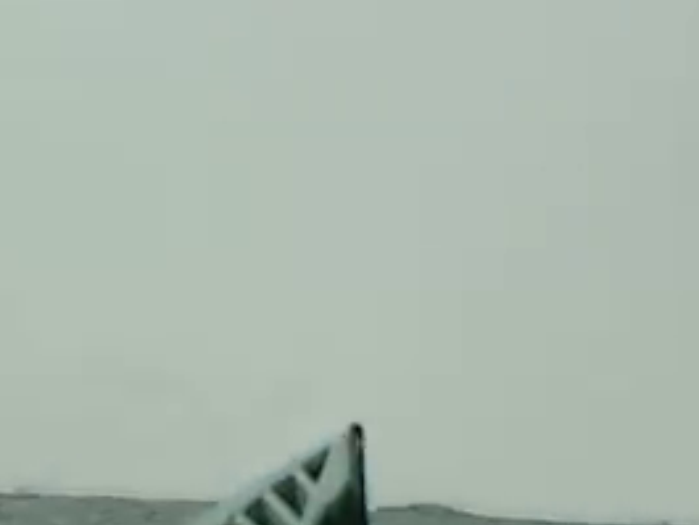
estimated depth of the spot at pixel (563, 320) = 51.2 centimetres
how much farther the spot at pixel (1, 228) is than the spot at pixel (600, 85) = 7.7 centimetres
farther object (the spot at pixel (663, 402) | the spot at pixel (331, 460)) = the spot at pixel (663, 402)
